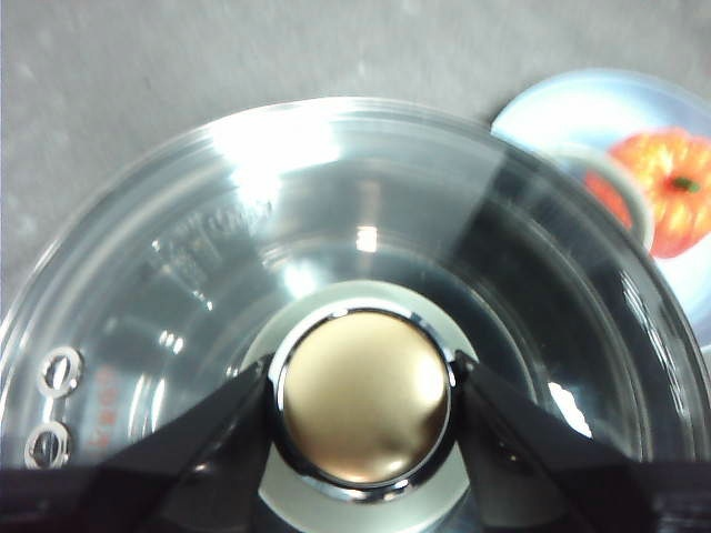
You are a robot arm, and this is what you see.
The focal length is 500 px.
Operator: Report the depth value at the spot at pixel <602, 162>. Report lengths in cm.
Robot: Depth: 22.4 centimetres.
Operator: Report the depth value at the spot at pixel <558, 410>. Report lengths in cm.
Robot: Depth: 21.5 centimetres.
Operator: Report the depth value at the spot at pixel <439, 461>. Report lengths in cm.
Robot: Depth: 10.8 centimetres.
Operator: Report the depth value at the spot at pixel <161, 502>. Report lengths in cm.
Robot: Depth: 7.5 centimetres.
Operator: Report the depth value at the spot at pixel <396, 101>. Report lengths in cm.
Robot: Depth: 38.1 centimetres.
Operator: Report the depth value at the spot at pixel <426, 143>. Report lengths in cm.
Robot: Depth: 21.2 centimetres.
